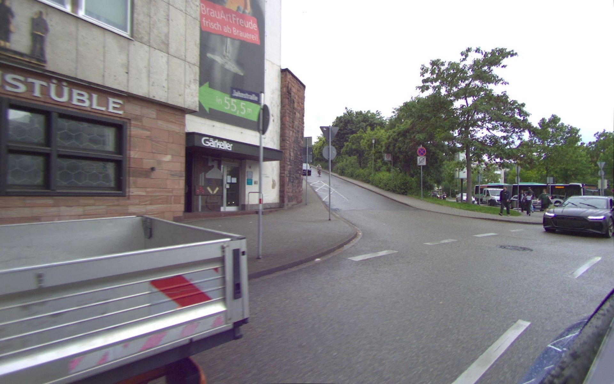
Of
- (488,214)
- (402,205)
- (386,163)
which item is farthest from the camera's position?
(386,163)

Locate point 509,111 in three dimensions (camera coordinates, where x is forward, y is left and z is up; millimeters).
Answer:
(21258, -13843, 4917)

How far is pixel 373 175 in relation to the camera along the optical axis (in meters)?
33.9

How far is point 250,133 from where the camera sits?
50.6 feet

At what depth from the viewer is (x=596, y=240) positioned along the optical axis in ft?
33.2

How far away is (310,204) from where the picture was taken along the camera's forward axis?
18597 millimetres

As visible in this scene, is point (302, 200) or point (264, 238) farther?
point (302, 200)

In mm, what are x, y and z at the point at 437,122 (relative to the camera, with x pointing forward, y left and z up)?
(23166, -9857, 4619)

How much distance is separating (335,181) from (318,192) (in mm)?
11886

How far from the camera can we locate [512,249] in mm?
7903

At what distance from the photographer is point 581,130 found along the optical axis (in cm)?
3212

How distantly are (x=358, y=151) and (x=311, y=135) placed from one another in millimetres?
25357

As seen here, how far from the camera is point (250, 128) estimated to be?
1543 cm

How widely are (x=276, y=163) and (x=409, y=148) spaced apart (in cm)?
1294

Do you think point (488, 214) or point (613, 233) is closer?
point (613, 233)

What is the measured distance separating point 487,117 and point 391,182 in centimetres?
883

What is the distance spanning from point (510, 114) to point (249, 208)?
18195 millimetres

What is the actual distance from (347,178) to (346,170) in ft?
17.9

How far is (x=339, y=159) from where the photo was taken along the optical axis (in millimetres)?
57760

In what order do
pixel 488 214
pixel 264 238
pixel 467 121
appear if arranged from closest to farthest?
pixel 264 238, pixel 488 214, pixel 467 121

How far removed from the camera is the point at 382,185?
30256 mm

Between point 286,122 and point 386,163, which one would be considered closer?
point 286,122

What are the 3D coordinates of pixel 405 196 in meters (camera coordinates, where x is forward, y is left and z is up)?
(23.69, -7.61, -0.55)
